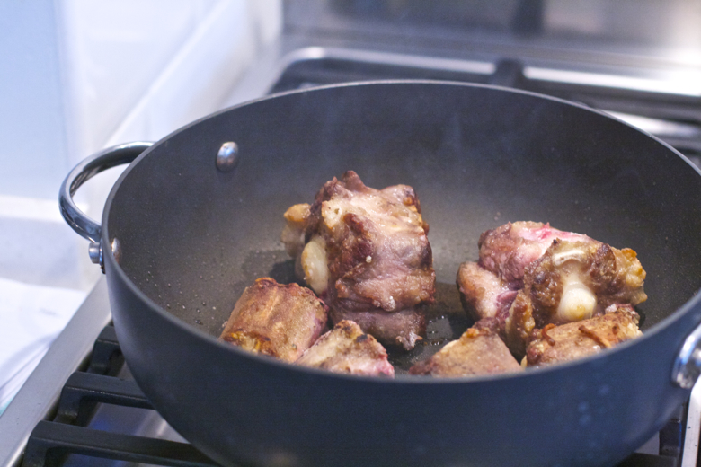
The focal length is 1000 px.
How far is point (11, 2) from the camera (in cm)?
53.5
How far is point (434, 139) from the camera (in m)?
0.612
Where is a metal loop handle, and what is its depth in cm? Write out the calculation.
Position in the image: (85, 175)
Edge pixels: (73, 229), (115, 145)
Apparent size = √((115 - 73)² + (229 - 145)²) = 94 px
True size ≈ 4.5 cm
Depth = focal length × true size / apparent size = 1000 × 4.5 / 94 = 47.9 cm
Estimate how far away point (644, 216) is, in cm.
55.2
